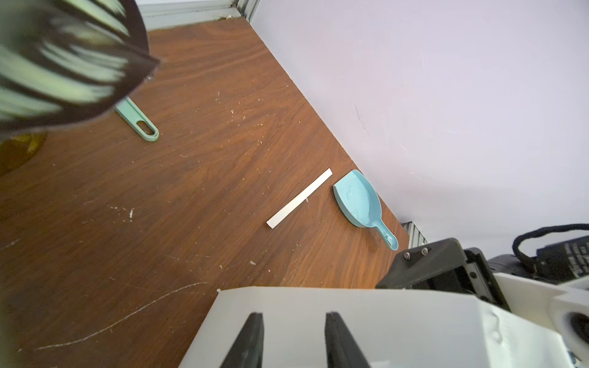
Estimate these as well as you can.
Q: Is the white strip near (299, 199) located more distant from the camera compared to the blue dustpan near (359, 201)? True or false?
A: false
